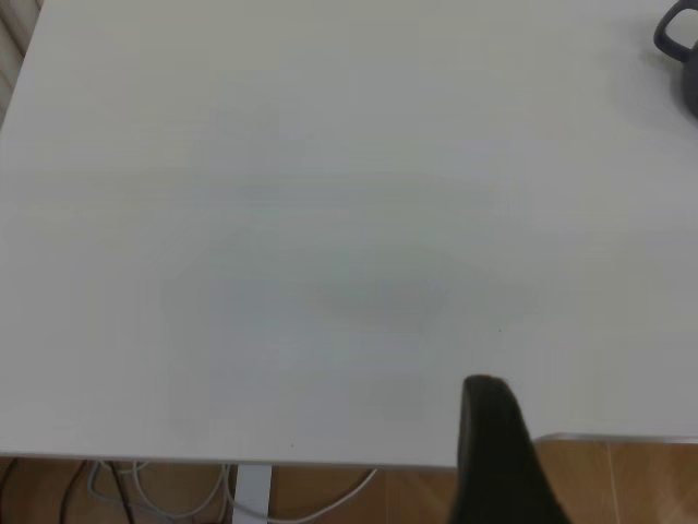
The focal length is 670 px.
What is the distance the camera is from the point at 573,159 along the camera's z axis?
57.6cm

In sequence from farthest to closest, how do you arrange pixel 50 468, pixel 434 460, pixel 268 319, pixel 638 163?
pixel 50 468, pixel 638 163, pixel 268 319, pixel 434 460

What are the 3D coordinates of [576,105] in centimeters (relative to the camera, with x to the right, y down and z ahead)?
(19.6, -14.7, 60.0)

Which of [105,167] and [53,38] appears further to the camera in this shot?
[53,38]

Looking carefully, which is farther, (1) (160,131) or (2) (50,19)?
(2) (50,19)

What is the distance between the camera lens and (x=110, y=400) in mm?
497

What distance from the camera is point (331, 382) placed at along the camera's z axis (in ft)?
1.633

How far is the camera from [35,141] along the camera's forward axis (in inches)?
23.62

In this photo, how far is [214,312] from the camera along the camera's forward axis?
0.524 m

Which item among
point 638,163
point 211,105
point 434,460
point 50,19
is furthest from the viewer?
point 50,19

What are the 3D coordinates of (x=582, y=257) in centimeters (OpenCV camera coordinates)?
(18.1, -1.0, 53.6)

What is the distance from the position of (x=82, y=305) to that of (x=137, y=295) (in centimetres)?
4.3

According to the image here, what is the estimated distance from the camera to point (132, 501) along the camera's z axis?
1.620m

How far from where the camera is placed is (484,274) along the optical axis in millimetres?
532

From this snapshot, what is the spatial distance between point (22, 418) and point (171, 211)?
0.195 meters

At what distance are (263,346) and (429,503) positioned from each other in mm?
1148

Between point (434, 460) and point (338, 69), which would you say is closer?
point (434, 460)

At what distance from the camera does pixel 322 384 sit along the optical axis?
19.57 inches

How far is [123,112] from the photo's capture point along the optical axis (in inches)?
24.05

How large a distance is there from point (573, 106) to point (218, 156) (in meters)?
0.318

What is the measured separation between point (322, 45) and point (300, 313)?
275mm

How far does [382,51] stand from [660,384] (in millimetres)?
378

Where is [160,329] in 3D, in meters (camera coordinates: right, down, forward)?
(-0.152, 0.046, 0.520)
